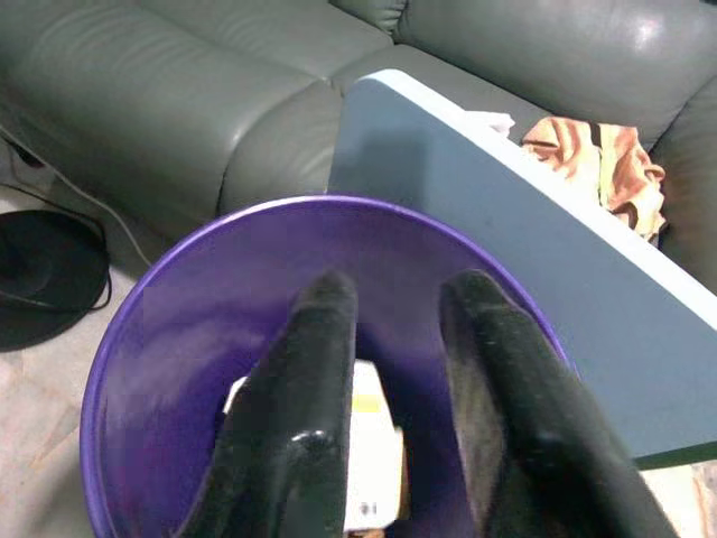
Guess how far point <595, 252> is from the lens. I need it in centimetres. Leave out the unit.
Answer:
30.4
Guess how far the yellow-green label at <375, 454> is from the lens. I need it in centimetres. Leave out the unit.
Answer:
42.5
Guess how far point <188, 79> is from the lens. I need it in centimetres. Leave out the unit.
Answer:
61.0
